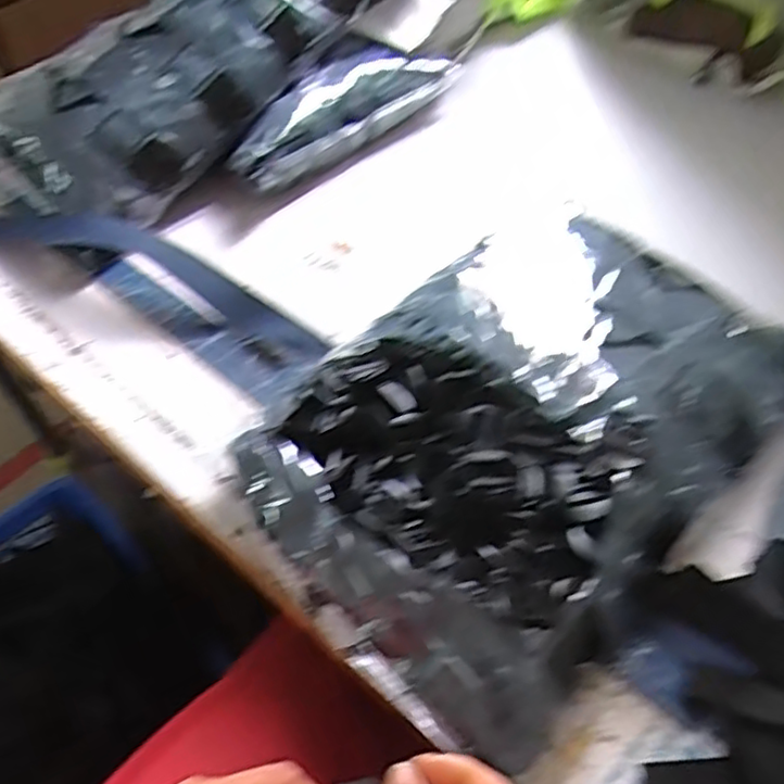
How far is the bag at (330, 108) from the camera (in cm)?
70.9
